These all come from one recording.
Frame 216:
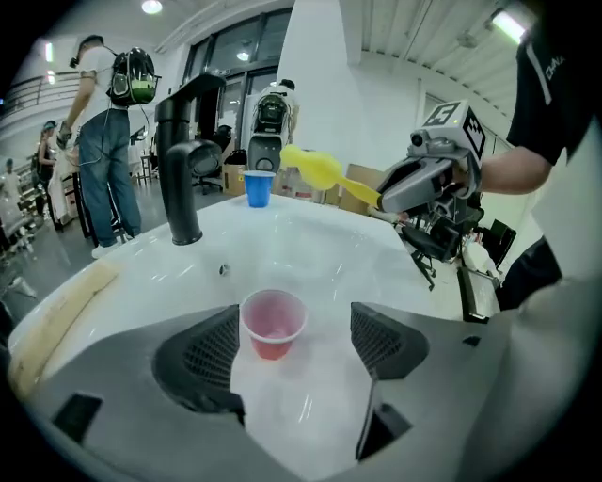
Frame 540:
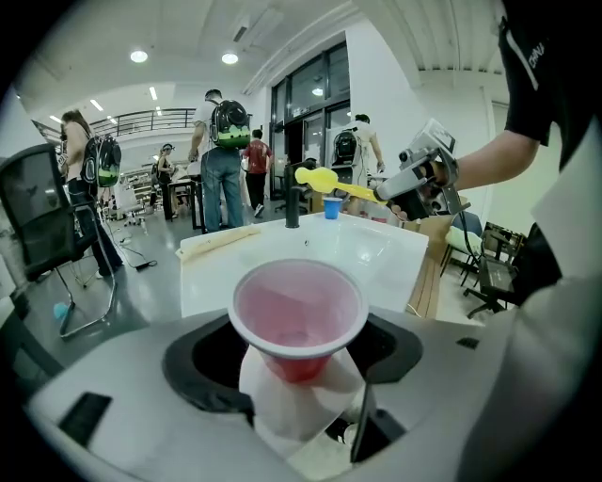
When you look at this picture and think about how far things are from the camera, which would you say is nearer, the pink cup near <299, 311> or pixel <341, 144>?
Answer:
the pink cup near <299, 311>
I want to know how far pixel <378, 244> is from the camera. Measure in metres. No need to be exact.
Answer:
0.4 meters
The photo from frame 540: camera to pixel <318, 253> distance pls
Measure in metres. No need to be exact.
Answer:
0.3 meters
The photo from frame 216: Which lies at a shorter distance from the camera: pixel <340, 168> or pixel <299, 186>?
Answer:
pixel <340, 168>
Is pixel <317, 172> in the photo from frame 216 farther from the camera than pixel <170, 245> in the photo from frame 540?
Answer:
nope
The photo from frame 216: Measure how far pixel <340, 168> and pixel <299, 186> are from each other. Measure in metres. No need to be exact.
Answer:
1.7 meters
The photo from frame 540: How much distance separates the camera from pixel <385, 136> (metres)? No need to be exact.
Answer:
1.9 meters
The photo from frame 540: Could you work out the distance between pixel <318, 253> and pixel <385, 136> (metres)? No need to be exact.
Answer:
2.8 meters
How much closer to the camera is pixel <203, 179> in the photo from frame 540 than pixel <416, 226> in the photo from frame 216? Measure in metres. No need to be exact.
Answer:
0.5 meters
